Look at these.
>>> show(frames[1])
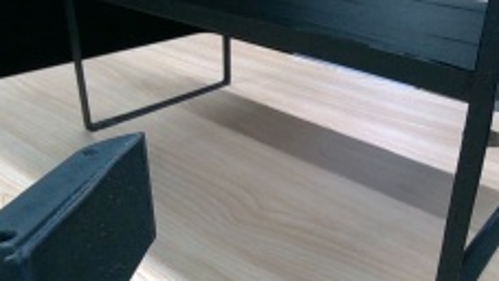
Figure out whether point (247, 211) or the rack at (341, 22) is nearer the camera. rack at (341, 22)
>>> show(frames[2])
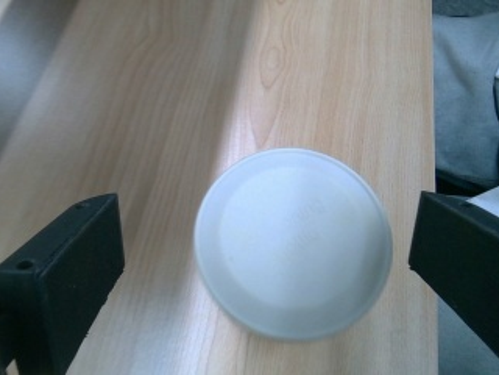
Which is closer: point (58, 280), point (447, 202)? point (58, 280)
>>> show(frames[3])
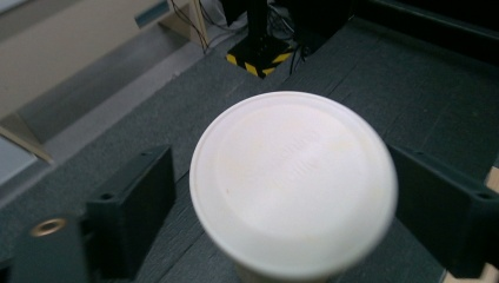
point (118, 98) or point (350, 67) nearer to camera point (350, 67)
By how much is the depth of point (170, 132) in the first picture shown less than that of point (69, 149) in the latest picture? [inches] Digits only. 32.2
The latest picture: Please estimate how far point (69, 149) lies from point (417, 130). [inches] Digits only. 63.6
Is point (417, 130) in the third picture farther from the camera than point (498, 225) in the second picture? yes
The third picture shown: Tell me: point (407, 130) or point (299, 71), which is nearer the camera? point (407, 130)
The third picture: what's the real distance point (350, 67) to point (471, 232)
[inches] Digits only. 25.2
